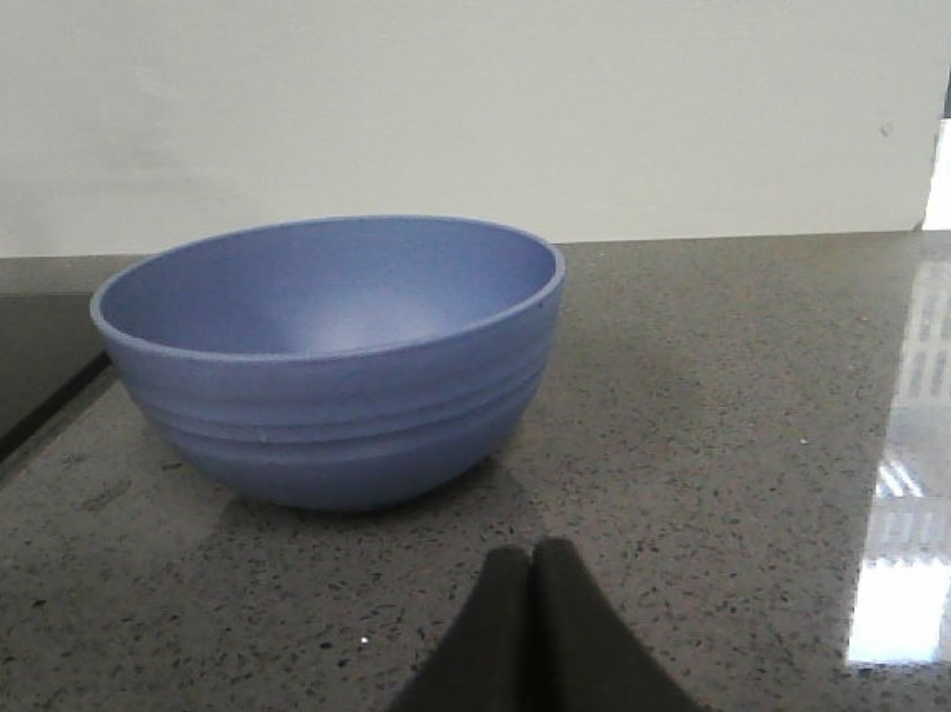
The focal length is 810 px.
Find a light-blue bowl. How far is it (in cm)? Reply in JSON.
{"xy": [341, 362], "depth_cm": 20.5}
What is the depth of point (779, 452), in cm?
30.5
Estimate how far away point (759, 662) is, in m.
0.209
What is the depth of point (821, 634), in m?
0.218
